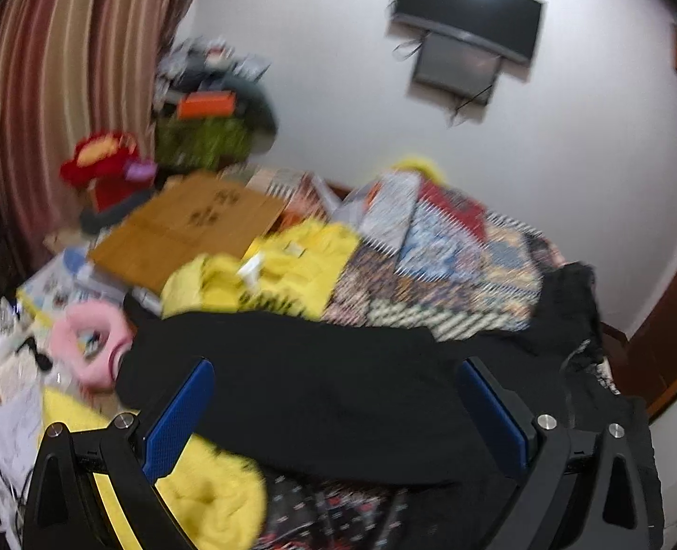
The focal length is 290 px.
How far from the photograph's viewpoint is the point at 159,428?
0.207ft

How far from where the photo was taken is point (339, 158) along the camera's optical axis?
154.7 cm

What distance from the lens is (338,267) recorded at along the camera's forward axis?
50.3 centimetres

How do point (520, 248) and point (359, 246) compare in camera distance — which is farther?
point (520, 248)

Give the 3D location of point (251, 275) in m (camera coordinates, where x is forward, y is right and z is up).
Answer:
(0.364, -0.113, -0.001)

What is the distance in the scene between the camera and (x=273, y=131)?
1.516 m

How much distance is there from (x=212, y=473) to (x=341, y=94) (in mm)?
1634

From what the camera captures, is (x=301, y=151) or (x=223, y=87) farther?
(x=301, y=151)

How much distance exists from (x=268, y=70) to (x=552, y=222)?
187.9 cm

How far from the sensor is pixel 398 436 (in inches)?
9.54

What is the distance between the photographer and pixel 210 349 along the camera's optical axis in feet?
0.919

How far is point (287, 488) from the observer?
213 mm

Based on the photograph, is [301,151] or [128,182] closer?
[128,182]

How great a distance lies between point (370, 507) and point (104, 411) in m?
0.423

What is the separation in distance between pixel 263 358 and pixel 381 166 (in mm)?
1439

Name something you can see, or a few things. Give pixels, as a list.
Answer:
- pink ring [94, 346]

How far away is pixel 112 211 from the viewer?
0.680 metres

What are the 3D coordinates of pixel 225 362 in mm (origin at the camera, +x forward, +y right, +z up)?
(273, -117, -90)
